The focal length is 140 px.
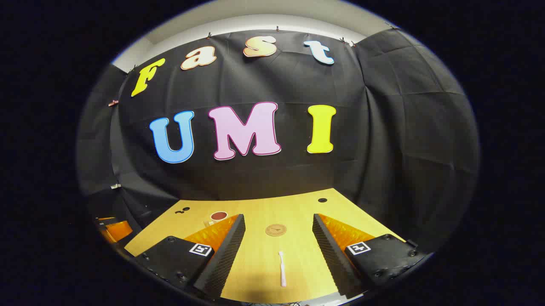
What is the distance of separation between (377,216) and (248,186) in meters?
0.898

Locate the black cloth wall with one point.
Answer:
[383, 140]

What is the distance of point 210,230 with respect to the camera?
102 mm

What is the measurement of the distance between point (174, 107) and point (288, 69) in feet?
2.208

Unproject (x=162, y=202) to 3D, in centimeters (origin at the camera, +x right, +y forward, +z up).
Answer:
(-80.9, 69.1, -37.6)

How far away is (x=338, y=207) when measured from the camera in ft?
1.954

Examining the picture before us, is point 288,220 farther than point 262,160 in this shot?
No

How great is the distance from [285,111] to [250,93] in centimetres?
21.6

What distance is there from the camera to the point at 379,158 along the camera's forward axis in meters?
0.677

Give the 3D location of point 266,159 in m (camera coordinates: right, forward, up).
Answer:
(-0.035, 0.730, -0.013)

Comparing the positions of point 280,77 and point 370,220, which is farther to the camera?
point 280,77

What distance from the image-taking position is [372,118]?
0.702 m

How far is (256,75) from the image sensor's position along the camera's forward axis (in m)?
0.602

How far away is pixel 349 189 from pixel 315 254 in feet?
2.153

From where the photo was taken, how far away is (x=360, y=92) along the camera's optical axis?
69.1 centimetres

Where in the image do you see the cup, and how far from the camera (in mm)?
[218, 216], 495 mm

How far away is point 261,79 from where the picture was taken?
2.008 feet

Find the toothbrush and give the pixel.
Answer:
(282, 267)

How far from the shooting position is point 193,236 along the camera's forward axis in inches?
3.34

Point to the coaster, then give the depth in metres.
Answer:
(276, 230), 0.496 metres

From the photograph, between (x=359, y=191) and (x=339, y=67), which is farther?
(x=359, y=191)
